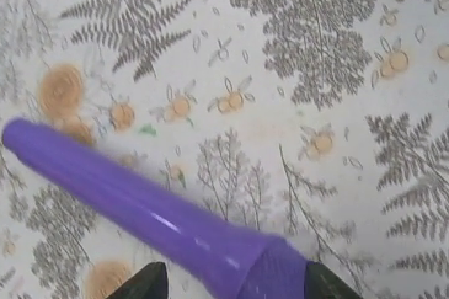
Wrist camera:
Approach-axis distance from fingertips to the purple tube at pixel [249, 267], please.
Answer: 47 mm
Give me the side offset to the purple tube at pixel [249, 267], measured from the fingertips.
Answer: 5 mm to the right
